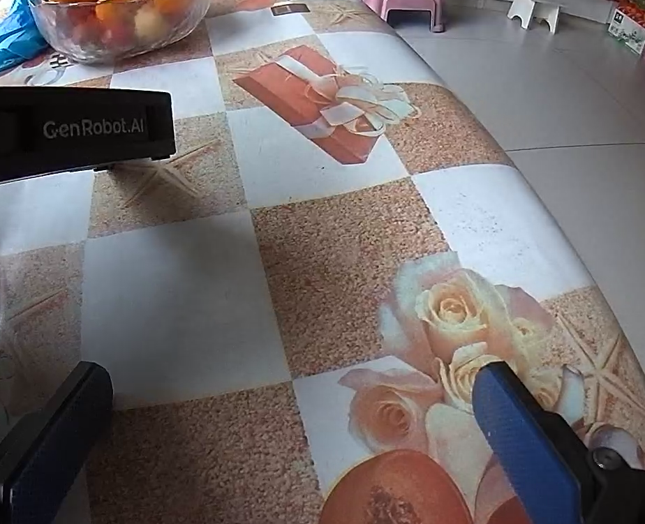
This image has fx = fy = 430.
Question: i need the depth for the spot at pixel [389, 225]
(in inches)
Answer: 5.9 inches

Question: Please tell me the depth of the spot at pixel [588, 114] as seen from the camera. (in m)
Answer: 1.331 metres

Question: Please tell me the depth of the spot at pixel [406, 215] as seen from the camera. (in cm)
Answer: 15.3 centimetres

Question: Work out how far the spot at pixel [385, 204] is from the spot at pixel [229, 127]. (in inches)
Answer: 3.2 inches

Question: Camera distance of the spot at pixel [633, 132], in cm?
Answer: 131.5 centimetres

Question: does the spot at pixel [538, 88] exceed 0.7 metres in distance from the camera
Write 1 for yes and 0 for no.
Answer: 1

